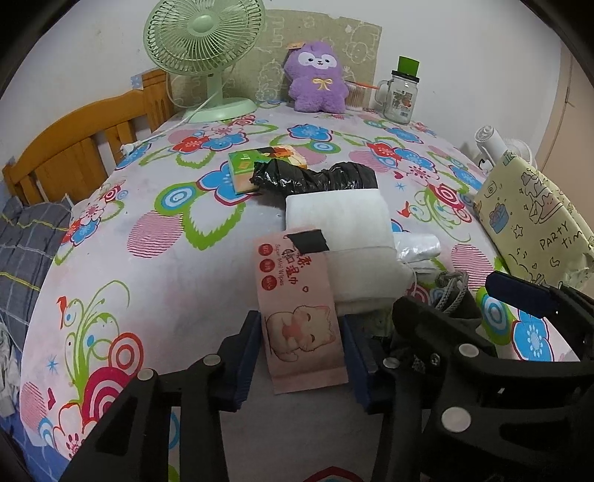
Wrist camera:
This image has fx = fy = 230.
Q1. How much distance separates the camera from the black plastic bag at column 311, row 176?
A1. 7.1 inches.

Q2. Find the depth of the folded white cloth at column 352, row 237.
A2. 5.4 inches.

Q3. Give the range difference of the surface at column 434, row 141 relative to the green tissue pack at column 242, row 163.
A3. 8.4 inches.

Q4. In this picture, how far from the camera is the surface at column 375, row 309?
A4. 5.1 inches.

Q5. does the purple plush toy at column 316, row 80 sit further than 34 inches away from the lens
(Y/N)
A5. N.

